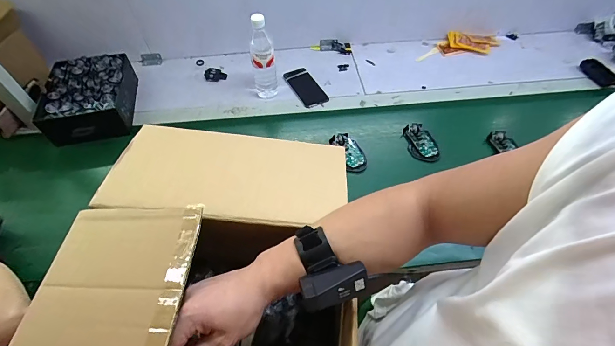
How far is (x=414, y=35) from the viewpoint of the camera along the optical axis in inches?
40.33

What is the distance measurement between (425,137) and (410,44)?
0.403 metres

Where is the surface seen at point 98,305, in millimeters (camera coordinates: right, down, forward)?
(-222, 141, 343)

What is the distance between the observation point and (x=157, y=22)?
0.970 m

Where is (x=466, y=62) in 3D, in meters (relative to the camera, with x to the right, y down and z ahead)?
(0.479, -0.332, 0.975)

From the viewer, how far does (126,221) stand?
0.393 metres

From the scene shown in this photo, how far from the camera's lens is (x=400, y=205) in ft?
1.164

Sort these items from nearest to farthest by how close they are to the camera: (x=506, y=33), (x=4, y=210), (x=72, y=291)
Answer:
(x=72, y=291) < (x=4, y=210) < (x=506, y=33)

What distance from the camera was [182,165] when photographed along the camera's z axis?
53.8cm

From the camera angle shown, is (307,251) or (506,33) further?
(506,33)

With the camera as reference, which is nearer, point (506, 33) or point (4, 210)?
point (4, 210)

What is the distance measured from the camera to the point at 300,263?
354 mm

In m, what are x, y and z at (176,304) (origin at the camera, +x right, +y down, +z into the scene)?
(-0.133, 0.133, 0.328)

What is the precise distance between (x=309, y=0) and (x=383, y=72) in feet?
1.005

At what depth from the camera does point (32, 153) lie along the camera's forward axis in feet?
2.670

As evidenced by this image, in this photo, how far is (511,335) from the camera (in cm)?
21.0

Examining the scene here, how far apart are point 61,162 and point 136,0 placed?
49.3cm

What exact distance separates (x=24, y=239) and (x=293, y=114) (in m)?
0.663

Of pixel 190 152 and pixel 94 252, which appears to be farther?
pixel 190 152

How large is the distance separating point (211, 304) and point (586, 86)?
1127 millimetres

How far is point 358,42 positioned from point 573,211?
0.945m

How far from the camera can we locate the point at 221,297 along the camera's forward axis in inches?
13.29

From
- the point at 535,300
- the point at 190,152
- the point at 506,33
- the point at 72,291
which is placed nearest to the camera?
the point at 535,300
